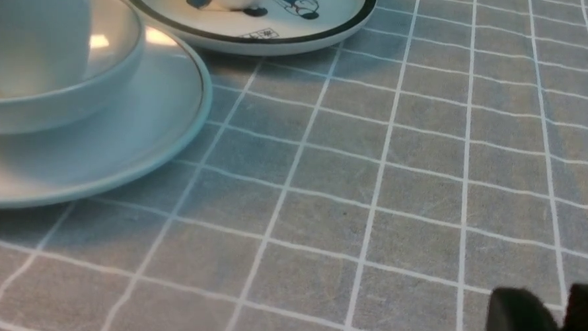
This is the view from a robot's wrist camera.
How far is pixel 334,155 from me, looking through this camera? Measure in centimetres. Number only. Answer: 35.4
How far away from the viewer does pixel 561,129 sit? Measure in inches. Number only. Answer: 15.4
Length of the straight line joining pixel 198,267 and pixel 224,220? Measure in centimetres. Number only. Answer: 3.3
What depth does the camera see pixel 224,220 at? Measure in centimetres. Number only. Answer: 30.9
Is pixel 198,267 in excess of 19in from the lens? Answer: No.
